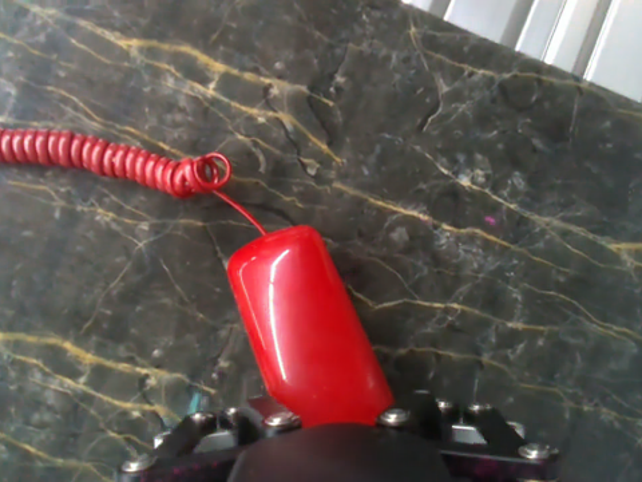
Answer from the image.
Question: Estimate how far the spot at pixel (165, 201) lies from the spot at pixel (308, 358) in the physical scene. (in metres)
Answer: 0.15 m

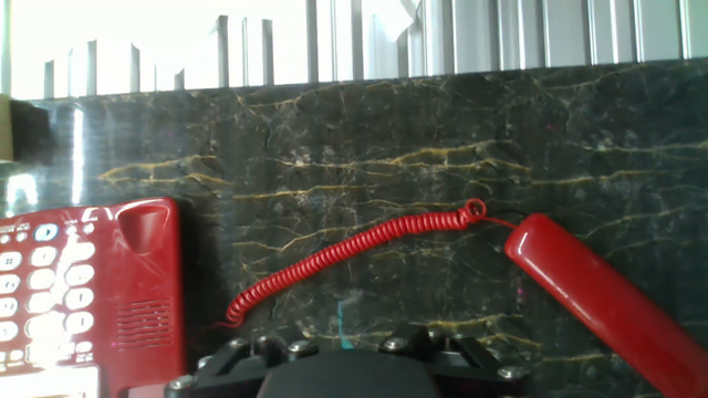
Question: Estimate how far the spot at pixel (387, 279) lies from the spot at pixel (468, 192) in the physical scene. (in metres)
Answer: 0.10 m

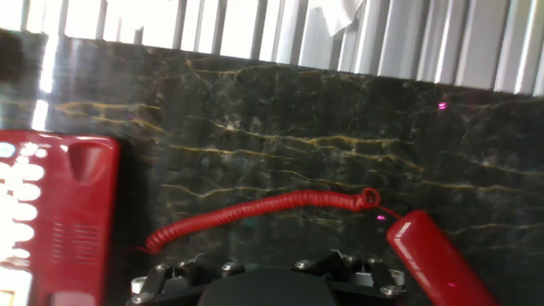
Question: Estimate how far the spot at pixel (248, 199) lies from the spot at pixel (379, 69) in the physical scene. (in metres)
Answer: 0.19 m

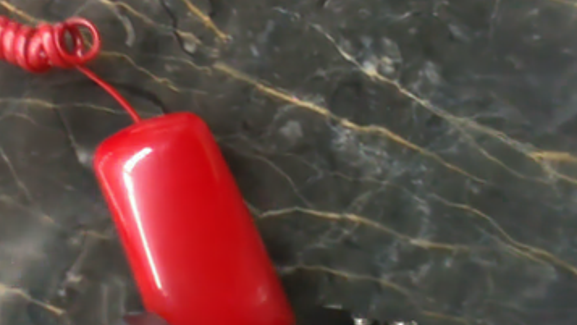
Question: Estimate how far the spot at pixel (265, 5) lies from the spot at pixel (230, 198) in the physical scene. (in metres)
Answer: 0.09 m

